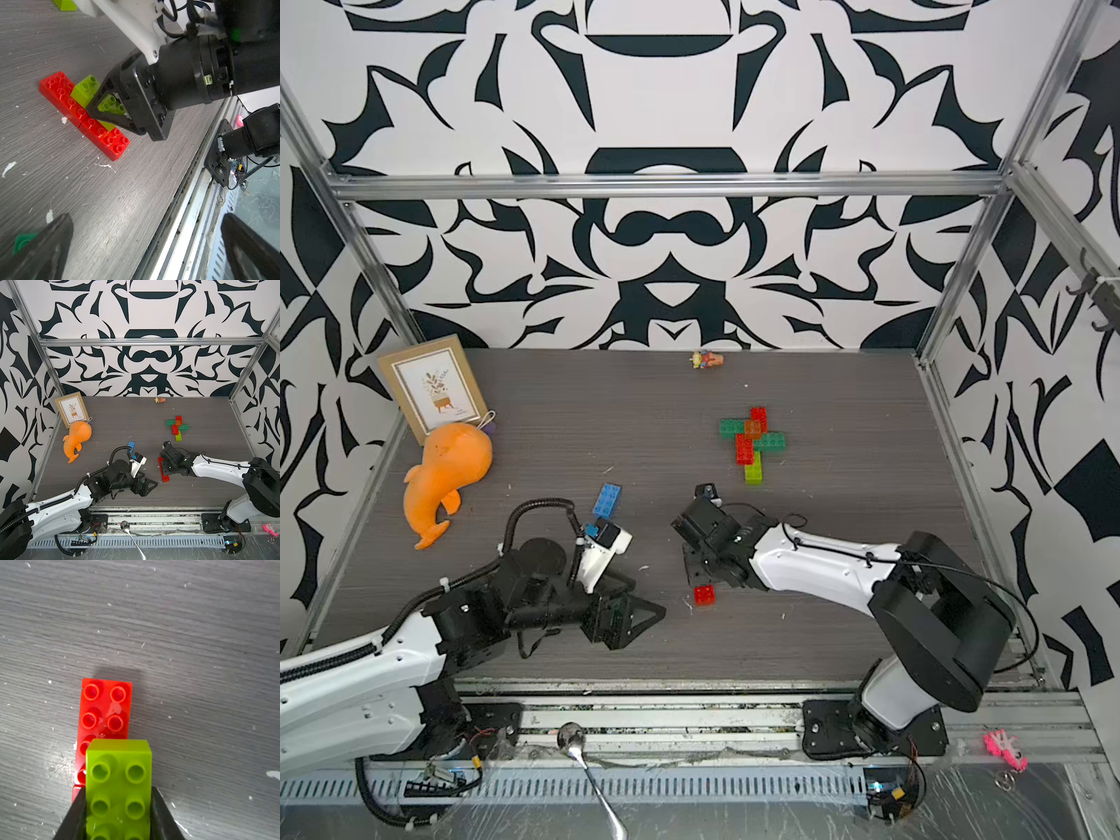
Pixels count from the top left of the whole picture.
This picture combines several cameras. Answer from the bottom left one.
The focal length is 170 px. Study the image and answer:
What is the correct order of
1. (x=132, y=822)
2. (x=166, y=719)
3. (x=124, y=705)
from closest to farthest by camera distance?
(x=132, y=822) → (x=124, y=705) → (x=166, y=719)

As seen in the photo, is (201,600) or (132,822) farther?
(201,600)

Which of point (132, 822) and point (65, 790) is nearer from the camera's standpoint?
point (132, 822)

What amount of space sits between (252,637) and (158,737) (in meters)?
0.09

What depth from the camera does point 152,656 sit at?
119 millimetres

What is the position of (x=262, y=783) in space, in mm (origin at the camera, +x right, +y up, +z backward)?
(81, -52, -123)

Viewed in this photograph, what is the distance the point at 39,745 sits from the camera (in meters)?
0.12

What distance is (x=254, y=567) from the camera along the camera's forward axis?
11.9 centimetres

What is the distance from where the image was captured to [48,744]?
0.389ft

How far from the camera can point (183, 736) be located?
0.397 feet

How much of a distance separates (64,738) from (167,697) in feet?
0.26

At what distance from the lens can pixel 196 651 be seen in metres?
0.12

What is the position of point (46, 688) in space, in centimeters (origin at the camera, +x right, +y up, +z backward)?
(-7.0, 0.8, -11.7)

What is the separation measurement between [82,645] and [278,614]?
132 mm

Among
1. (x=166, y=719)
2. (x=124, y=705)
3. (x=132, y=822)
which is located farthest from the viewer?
(x=166, y=719)

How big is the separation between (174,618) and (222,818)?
13.2 cm

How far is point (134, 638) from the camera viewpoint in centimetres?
11.8

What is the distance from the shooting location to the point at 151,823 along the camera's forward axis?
3.14 inches

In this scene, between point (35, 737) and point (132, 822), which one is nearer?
point (132, 822)

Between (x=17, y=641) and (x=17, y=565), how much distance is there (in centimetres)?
5.3

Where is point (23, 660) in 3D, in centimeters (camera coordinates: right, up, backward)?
(-8.8, 2.8, -11.7)

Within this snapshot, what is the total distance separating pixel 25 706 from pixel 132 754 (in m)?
0.10

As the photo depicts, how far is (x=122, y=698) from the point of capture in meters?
0.10
